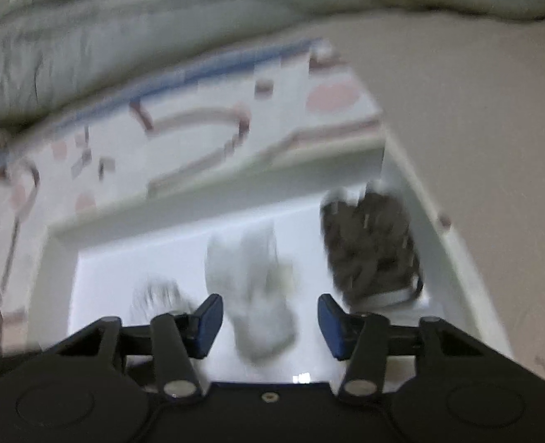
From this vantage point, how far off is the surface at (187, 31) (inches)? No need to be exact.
approximately 18 inches
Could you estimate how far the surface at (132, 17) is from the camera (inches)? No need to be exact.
approximately 18 inches
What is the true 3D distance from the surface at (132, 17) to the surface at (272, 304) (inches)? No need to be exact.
approximately 23 inches
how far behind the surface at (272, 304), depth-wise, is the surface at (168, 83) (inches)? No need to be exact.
approximately 8 inches
